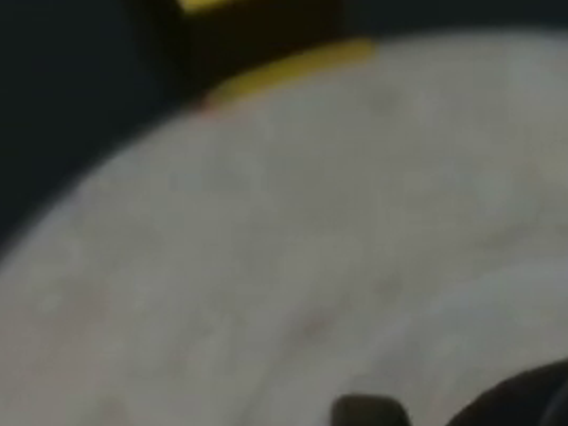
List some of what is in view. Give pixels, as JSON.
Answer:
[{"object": "lid", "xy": [121, 348]}]

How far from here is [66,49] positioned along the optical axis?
0.920 feet

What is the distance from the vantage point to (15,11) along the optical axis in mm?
287

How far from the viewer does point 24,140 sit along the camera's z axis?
0.872ft

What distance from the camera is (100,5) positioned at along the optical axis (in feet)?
0.94

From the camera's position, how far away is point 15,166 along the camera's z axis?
262 millimetres

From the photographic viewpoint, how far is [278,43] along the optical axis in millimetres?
282

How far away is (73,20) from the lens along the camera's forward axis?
0.28 metres
